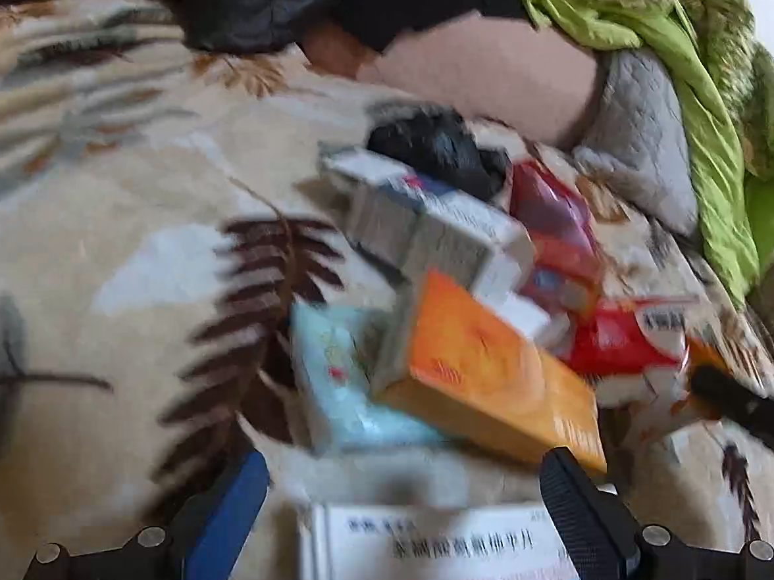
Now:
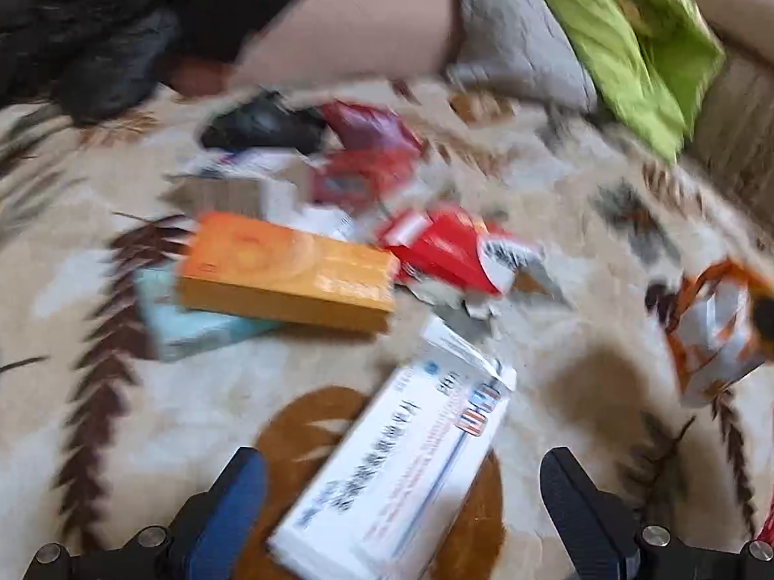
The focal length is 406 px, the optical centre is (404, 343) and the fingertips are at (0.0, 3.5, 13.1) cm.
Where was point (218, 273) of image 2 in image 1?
[461, 386]
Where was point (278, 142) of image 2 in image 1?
[462, 183]
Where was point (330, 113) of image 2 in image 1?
[521, 173]
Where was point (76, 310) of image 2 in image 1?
[168, 319]
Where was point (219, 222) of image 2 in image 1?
[445, 293]
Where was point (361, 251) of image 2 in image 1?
[569, 379]
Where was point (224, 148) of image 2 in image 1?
[400, 162]
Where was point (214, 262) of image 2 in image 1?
[453, 364]
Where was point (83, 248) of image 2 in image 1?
[189, 219]
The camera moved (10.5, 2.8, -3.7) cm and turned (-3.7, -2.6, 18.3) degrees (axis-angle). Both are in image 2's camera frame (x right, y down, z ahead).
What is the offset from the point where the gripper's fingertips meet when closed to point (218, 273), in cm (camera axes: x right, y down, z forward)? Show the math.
Same point in image 1: (461, 386)
Lens distortion: large, but it mostly cancels out here
Without the rotation = (461, 386) rotated by (3.7, 2.6, -18.3) degrees = (486, 337)
Parallax in x = 486 − 218 = 268 px
Pixels from centre = 486 − 404 = 82 px
Depth = (focal length × move right − pixels from centre × move ahead) / parallax = (406 × 10.5 − 82 × (-3.7)) / 268 = (4263 − (-303.4)) / 268 = 4566.4 / 268 = 17.0 cm
Right of the camera ≈ -8.5 cm
Down from the camera ≈ -3.2 cm
Offset = (right, down, depth) − fingertips = (-8.5, -3.2, 17.0) − (0.0, 3.5, 13.1) = (-8.5, -6.7, 3.9) cm
Between the fingers? no
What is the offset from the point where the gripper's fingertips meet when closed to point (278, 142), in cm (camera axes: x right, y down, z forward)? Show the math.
Same point in image 1: (462, 183)
Lens distortion: too large to triangulate
Estimated depth ≈ 26.4 cm
Right of the camera ≈ -9.4 cm
Down from the camera ≈ -14.9 cm
Offset = (right, down, depth) − fingertips = (-9.4, -14.9, 26.4) − (0.0, 3.5, 13.1) = (-9.4, -18.4, 13.3) cm
Between the fingers? no
